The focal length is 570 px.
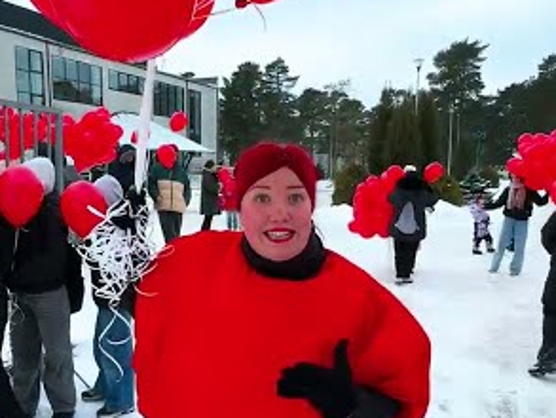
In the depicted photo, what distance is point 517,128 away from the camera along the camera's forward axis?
42.7 m

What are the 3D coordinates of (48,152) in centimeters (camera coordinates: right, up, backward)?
(-180, 43, -446)

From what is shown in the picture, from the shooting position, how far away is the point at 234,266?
58.1 inches

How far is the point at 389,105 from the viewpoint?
22.4 m

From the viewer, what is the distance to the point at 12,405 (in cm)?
305

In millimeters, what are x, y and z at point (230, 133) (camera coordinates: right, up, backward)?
(-3736, 5682, -44436)

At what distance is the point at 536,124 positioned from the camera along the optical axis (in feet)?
130

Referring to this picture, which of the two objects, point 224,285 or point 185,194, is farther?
point 185,194

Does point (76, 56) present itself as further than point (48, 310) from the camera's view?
Yes

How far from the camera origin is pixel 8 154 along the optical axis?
3657 mm

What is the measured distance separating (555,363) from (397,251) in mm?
3418

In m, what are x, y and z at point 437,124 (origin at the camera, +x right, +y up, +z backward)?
(5.90, 3.10, -21.89)

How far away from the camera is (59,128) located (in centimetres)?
423

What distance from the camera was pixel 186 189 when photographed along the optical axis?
9794 mm

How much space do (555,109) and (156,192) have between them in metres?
36.1

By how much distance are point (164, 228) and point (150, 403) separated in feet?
25.2

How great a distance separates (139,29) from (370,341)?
926 millimetres

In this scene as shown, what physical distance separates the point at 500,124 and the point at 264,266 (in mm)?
46807

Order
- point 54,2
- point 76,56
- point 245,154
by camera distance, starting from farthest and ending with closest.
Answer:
point 76,56, point 245,154, point 54,2

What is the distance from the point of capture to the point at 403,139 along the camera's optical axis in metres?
21.4

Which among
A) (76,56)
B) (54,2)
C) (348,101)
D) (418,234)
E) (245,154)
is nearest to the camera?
(54,2)

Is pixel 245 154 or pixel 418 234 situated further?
pixel 418 234

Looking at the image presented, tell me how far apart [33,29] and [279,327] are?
30.5 m
